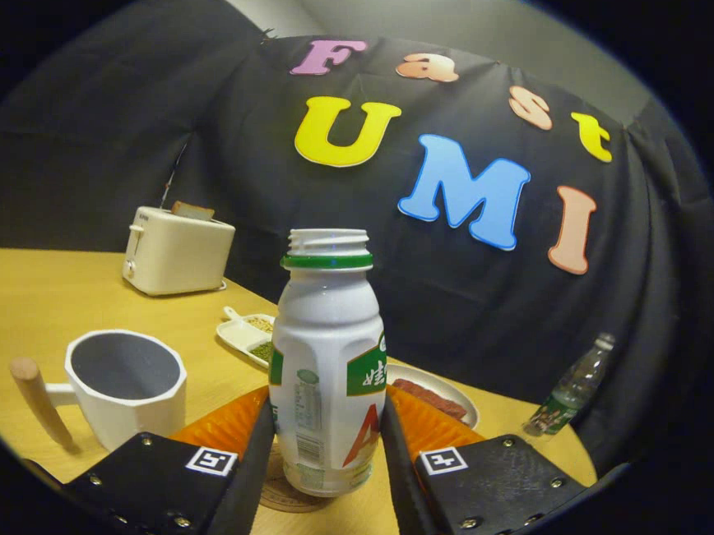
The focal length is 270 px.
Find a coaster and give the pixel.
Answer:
[291,495]

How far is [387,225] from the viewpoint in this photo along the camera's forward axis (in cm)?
68.1

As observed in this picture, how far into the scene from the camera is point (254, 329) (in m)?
0.372

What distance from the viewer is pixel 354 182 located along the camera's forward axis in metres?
0.706

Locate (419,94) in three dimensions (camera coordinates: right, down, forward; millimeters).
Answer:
(211, -628, 663)

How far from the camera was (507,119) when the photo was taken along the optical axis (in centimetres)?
59.7

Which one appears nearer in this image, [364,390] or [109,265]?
[364,390]

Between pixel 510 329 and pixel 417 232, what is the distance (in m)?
0.375

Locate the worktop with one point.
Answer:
[13,304]

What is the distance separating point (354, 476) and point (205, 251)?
0.512 metres

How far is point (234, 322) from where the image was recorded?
36.7 centimetres

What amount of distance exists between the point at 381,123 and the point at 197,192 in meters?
0.706

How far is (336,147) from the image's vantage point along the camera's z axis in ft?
2.371

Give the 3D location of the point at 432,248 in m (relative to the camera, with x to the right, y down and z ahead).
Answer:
(0.187, -0.055, 0.652)

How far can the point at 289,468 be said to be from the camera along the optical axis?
107 mm

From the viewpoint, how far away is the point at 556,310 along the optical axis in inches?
22.29

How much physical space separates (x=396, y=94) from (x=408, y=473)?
37.37 inches

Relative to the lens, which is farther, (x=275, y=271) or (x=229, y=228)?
(x=275, y=271)

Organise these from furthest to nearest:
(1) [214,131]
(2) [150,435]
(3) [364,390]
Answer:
1. (1) [214,131]
2. (3) [364,390]
3. (2) [150,435]
